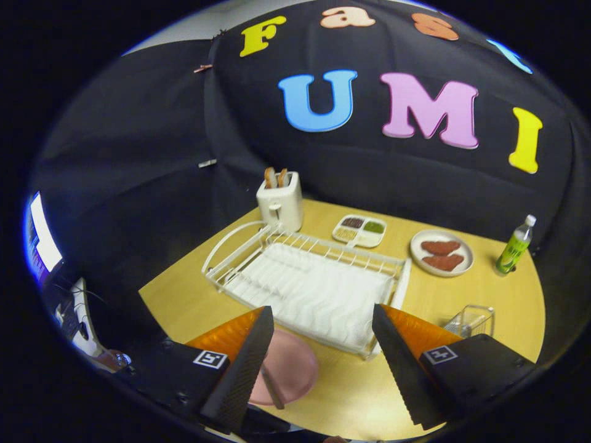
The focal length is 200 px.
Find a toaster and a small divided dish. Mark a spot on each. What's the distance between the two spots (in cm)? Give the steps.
Toaster: pixel (280, 200), depth ~ 56.2 cm
Small divided dish: pixel (360, 231), depth ~ 62.4 cm
Difference across the image ~ 25.9 cm
Depth difference = 62.4 - 56.2 = 6.2 cm
Total distance = sqrt(difference across the image**2 + depth difference**2) = sqrt(25.9**2 + 6.2**2) = 26.6 cm
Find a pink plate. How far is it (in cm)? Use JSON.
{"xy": [292, 367], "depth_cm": 26.1}
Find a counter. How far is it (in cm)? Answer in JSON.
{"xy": [478, 289], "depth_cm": 38.8}
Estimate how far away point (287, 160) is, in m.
0.813
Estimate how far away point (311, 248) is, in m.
0.574
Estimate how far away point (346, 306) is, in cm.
39.0
